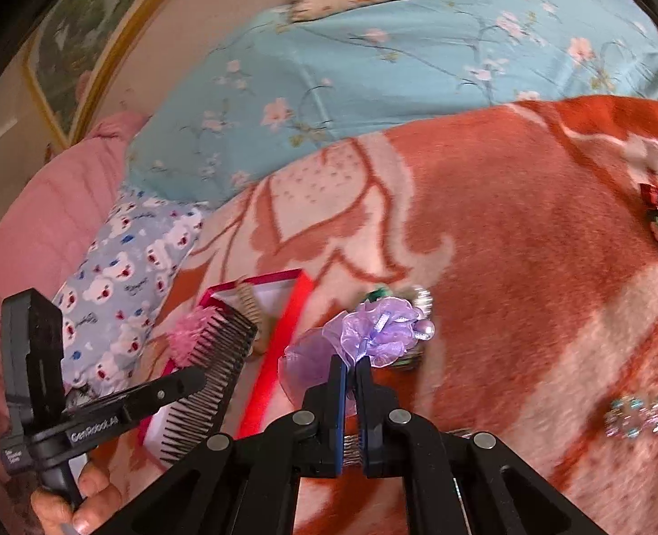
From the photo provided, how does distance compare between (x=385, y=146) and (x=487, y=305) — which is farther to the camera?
(x=385, y=146)

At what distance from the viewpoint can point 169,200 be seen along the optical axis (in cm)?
64.2

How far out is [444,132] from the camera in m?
0.349

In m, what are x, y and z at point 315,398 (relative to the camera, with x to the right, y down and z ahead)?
(-0.005, 0.046, 0.091)

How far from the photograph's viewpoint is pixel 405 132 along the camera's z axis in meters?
0.370

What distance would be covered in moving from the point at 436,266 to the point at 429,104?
28.7cm

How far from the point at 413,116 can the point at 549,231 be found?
301 millimetres

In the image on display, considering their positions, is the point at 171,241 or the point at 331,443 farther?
the point at 171,241

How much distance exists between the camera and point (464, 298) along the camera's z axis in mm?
227

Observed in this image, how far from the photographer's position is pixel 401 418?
7.2 centimetres

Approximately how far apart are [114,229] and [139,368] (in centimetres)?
32.6

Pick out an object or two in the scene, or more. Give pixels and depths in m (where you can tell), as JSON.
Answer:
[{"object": "jewelled bracelet", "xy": [642, 417]}, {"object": "blue floral sheet", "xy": [431, 64], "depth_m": 0.333}, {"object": "purple organza scrunchie", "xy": [377, 334], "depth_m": 0.134}]

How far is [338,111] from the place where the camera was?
0.426m

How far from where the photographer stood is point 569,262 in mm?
169

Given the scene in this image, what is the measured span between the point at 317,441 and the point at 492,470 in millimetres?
50

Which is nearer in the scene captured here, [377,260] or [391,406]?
[391,406]

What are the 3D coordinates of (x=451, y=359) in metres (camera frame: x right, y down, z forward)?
(0.096, 0.072, 0.195)

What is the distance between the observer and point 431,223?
311mm
